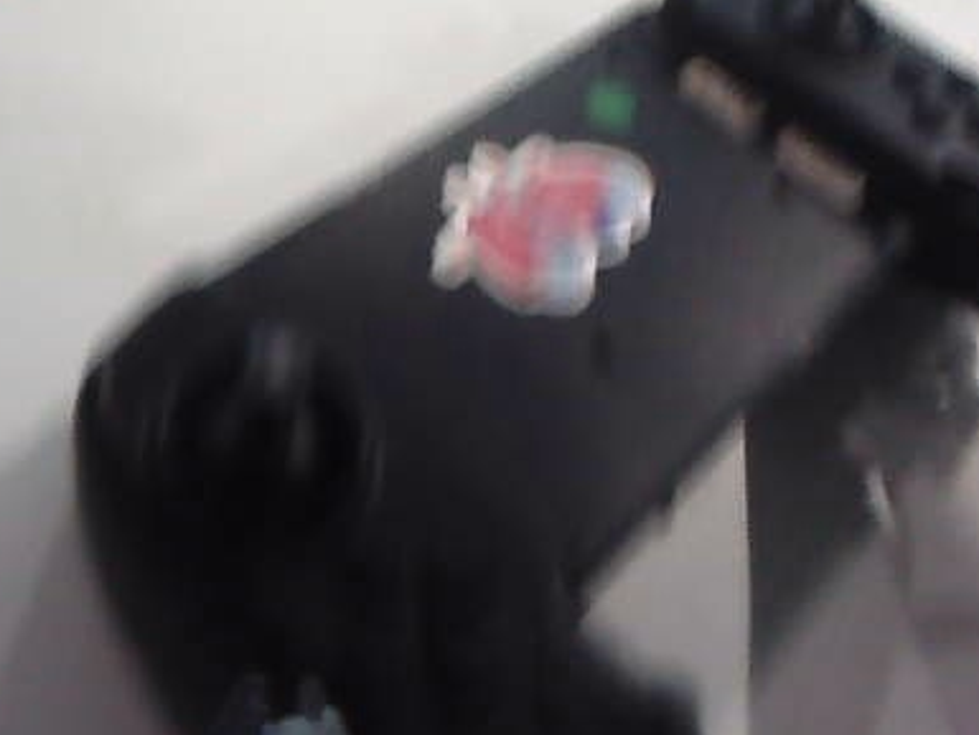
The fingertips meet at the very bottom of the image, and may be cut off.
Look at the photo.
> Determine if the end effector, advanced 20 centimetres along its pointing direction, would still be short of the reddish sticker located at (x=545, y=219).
No.
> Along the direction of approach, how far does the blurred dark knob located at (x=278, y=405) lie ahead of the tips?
Approximately 6.9 centimetres.
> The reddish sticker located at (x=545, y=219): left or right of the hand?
Right.
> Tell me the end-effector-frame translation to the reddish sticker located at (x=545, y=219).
Right by 3.8 centimetres, down by 2.0 centimetres, forward by 13.1 centimetres.
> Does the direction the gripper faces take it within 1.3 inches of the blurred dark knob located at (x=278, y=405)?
Yes.
